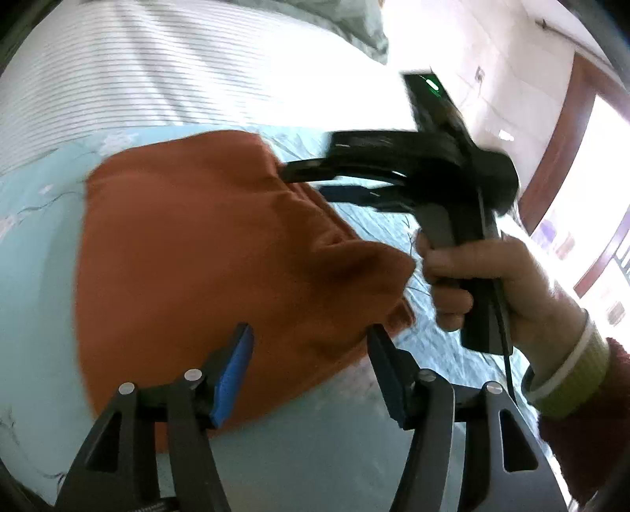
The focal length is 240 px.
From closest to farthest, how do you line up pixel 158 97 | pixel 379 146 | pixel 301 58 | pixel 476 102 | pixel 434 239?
pixel 379 146 → pixel 434 239 → pixel 158 97 → pixel 301 58 → pixel 476 102

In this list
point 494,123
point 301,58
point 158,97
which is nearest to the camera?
point 158,97

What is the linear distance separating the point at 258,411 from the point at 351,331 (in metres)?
0.078

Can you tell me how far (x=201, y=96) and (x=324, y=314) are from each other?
1.297 ft

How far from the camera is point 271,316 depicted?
15.5 cm

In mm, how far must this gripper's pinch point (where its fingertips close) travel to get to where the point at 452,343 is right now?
140

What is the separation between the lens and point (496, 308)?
111 mm

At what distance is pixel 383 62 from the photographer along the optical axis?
42.2cm

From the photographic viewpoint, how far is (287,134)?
0.381 metres

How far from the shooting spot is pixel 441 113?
0.117 m

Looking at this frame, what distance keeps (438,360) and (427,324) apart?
36mm

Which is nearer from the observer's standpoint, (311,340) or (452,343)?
(311,340)

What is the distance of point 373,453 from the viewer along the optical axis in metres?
0.113

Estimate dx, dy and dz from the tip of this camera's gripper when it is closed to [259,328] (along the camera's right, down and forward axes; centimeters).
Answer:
(-3.2, 0.5, 1.8)

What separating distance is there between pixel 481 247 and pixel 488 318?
4.4cm

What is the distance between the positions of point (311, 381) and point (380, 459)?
2.76 inches

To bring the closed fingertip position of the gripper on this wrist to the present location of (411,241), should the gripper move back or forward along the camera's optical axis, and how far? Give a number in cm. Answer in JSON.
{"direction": "forward", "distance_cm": 14.0}

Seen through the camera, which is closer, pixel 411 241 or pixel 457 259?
pixel 457 259

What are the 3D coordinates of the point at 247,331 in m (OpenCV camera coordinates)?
(-0.029, 0.031, 0.109)

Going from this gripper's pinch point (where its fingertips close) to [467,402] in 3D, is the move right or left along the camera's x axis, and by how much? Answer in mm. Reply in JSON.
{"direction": "right", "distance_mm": 54}

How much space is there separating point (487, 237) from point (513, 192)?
0.032m

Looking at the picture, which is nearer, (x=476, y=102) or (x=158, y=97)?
(x=158, y=97)

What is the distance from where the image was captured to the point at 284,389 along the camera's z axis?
13.4cm

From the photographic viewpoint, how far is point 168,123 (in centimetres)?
30.8

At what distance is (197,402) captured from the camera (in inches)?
2.47

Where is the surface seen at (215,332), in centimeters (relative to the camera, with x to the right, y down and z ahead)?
(-5.8, 4.2, 13.9)

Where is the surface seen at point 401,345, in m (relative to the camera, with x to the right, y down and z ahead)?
(0.071, 0.063, 0.174)
